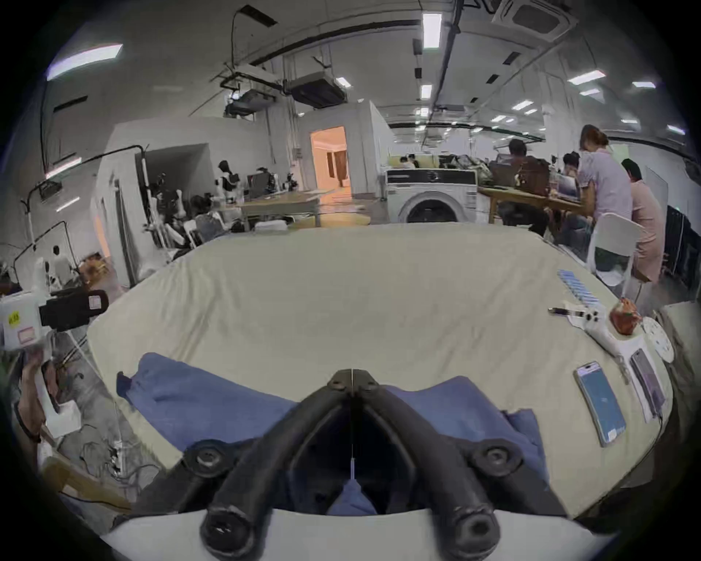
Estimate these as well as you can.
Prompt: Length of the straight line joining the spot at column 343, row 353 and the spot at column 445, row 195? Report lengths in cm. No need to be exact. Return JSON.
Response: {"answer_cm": 119}

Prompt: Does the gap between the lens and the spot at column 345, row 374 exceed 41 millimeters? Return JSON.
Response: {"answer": true}

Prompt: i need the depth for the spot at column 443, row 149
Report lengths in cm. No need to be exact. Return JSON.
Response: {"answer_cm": 601}

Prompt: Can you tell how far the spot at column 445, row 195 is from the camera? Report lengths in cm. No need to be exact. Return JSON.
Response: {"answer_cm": 112}

